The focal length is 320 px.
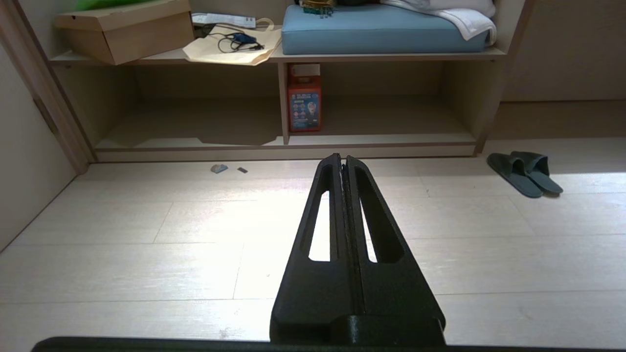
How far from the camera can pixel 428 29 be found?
107.4 centimetres

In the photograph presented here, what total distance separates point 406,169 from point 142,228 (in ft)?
3.222

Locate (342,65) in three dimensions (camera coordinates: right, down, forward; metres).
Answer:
(0.139, -0.554, 1.579)

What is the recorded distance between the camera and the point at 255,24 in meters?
1.392

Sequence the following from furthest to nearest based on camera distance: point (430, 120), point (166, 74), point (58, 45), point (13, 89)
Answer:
1. point (166, 74)
2. point (430, 120)
3. point (58, 45)
4. point (13, 89)

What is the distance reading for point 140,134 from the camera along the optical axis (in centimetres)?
137.9

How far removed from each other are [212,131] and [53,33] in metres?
0.623

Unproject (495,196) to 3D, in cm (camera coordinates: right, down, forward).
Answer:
(65.7, 6.8, 114.8)

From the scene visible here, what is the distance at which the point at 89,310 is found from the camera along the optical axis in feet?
2.651

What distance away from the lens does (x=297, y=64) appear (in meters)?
1.360

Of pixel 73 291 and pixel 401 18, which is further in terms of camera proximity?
pixel 401 18

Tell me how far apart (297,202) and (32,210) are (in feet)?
2.966

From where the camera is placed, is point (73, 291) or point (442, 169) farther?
point (442, 169)

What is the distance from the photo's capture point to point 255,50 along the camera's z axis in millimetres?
1129

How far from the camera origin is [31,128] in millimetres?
1064

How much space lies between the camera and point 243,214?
1.083 metres

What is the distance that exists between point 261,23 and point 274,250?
1047 mm

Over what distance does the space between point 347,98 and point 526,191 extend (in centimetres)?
90.3

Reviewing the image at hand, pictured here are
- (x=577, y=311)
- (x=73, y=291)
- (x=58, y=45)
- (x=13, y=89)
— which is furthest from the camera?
(x=58, y=45)

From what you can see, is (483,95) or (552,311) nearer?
(552,311)

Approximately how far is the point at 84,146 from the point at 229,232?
757 millimetres

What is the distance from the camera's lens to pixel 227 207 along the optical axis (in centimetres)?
111.2

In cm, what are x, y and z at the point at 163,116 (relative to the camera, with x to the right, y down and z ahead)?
(-71.4, -29.1, 150.0)
